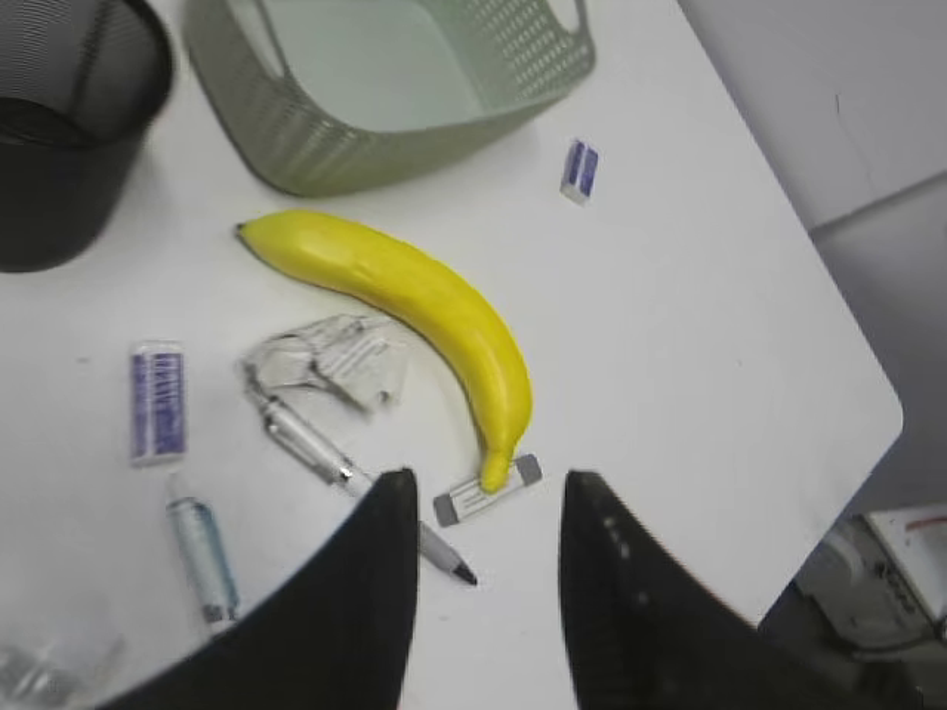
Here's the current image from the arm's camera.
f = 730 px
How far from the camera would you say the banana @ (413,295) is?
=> roughly 37.2 cm
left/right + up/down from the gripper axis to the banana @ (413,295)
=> 3.5 cm to the left, then 4.2 cm down
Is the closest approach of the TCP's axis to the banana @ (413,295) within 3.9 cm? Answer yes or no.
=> no
